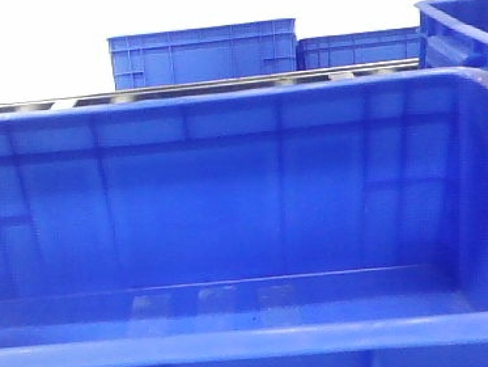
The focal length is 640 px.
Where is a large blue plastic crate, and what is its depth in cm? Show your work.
Position in the image: (259, 47)
Edge pixels: (112, 64), (294, 44)
Apparent span = sqrt((294 - 112)^2 + (64 - 44)^2) = 183 px
Actual span ≈ 39.6 cm
Distance = focal length * actual span / apparent span = 640 * 39.6 / 183 = 138.5 cm
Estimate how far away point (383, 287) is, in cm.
50.3
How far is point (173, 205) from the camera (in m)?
0.503
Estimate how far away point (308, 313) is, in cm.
48.6
